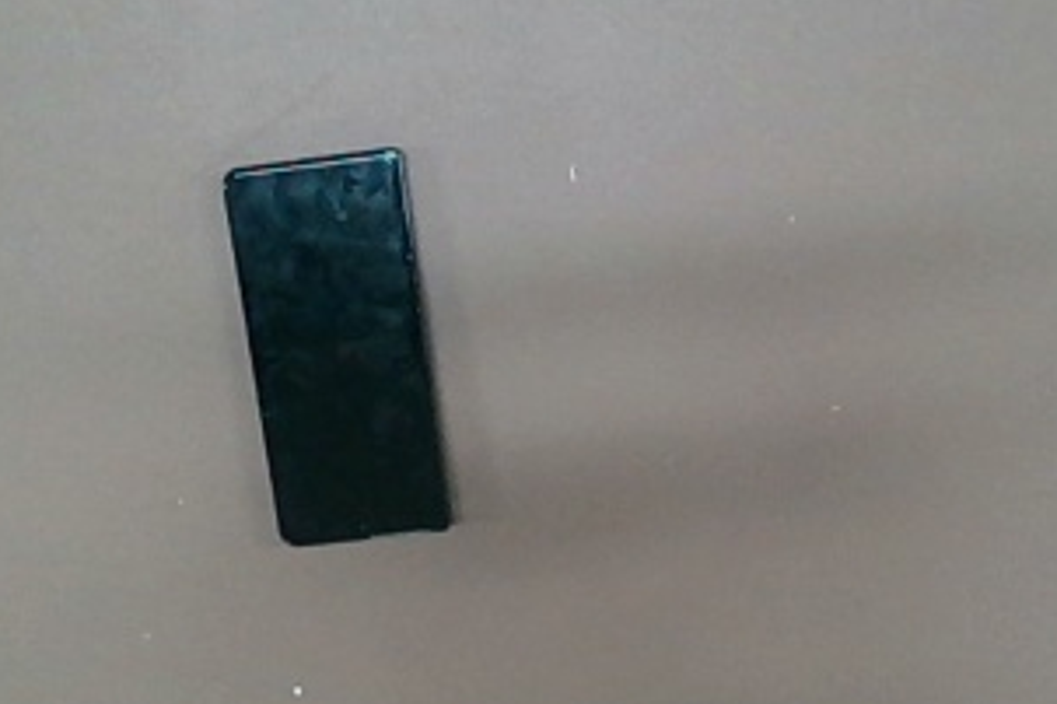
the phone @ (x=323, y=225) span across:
7.0 cm
